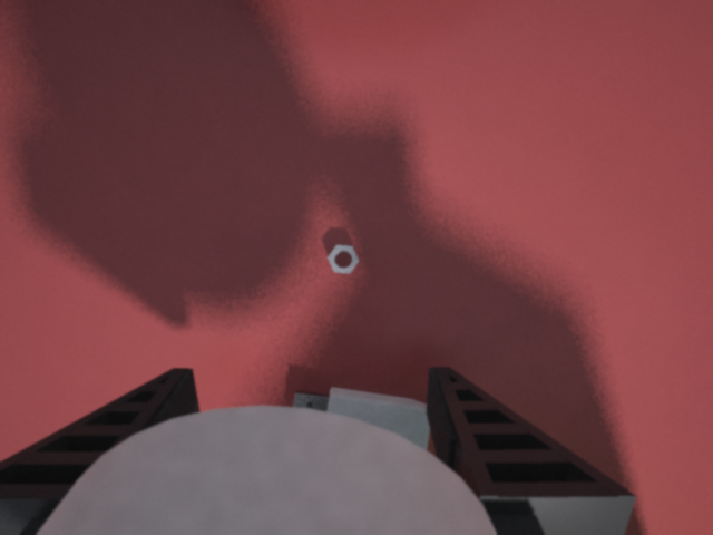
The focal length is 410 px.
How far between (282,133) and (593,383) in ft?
0.479

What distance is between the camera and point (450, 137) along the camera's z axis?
150 mm

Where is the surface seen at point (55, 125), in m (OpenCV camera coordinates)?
(-0.111, -0.052, 0.149)

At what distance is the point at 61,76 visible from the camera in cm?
15.0

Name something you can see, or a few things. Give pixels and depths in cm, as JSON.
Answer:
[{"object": "nut", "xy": [335, 252], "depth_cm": 14.4}, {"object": "plug", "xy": [372, 411], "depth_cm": 13.8}]

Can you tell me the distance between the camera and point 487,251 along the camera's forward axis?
0.149m

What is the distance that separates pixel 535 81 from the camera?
151 mm

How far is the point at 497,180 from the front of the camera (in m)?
0.150

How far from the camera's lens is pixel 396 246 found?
0.149 metres

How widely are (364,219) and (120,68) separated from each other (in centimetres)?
10.6

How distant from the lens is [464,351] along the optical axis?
14.8 centimetres

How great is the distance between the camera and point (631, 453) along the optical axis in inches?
5.80

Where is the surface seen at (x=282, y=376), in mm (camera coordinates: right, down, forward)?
(-27, 39, 147)

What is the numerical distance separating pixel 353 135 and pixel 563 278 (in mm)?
93

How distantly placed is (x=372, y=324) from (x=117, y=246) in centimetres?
9.7
